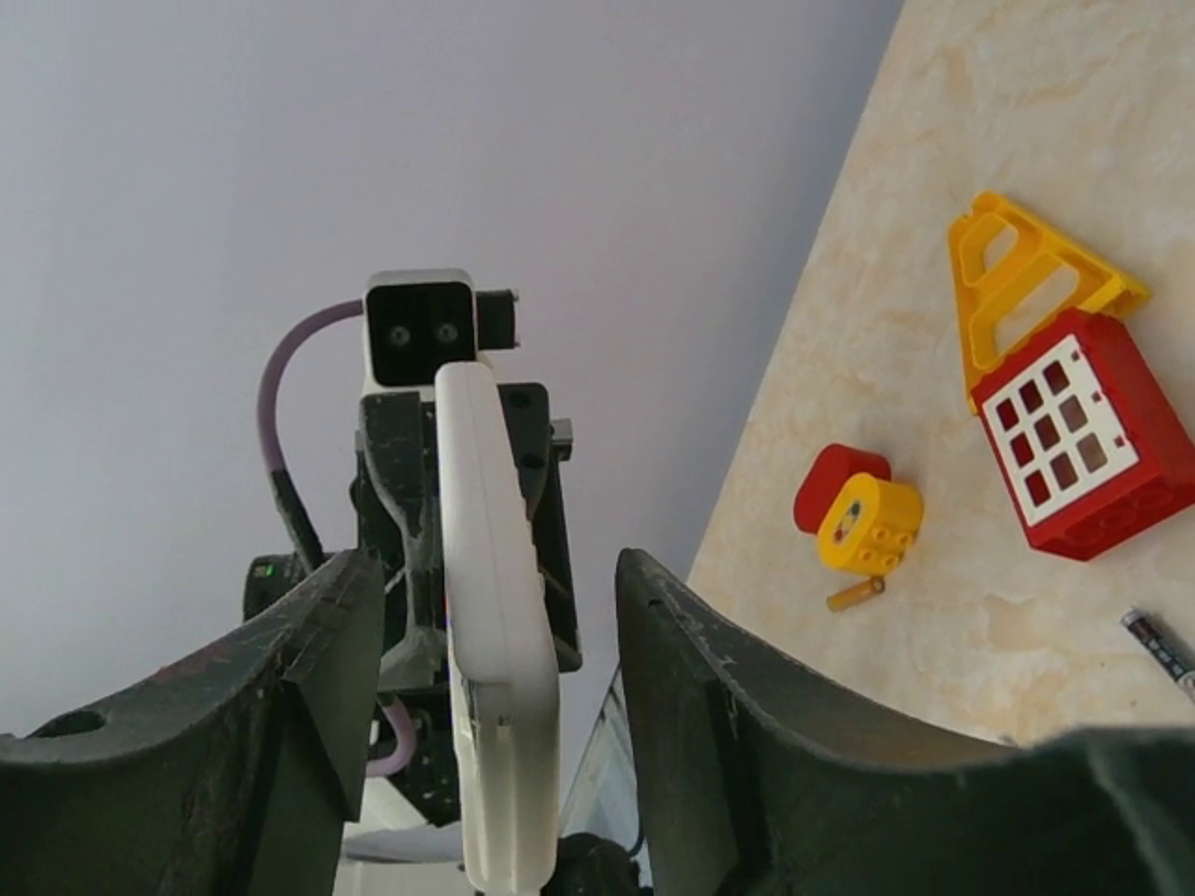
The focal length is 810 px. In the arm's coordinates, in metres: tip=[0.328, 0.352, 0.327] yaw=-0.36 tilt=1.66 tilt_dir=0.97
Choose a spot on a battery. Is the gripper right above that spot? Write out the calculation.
Battery: pixel (1182, 672)
Spot straight below the gripper: (494, 564)
Error right in the image ≈ -0.041 m (as if seen from straight overhead; perspective puts the point's pixel right of the landing spot)
Error up in the image ≈ 0.091 m (as if seen from straight overhead; perspective puts the point's pixel below the landing spot)
Image right, in the arm's axes = (cos(yaw), sin(yaw)) = (cos(-0.36), sin(-0.36)) = (0.936, -0.352)
Image up, in the arm's axes = (-sin(yaw), cos(yaw)) = (0.352, 0.936)
Move = error right × image right + error up × image up = -0.041 × (0.936, -0.352) + 0.091 × (0.352, 0.936) = (-0.006, 0.100) m
New position = tip + move = (0.328, 0.352) + (-0.006, 0.100) = (0.322, 0.452) m
Length of the move = √((-0.006)² + 0.100²) = 0.100 m
Lined up (within 0.02 m)? 0.100 ≥ 0.02, so no
